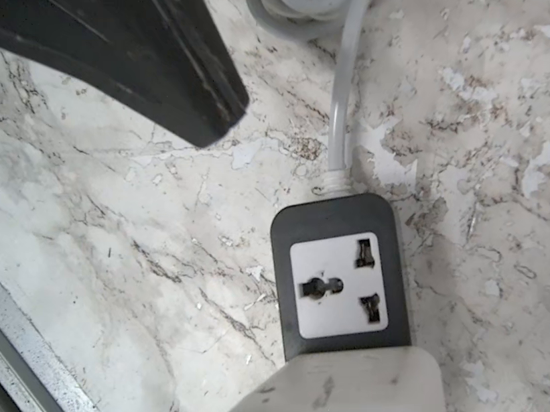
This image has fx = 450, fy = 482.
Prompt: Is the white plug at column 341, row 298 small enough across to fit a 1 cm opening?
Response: no

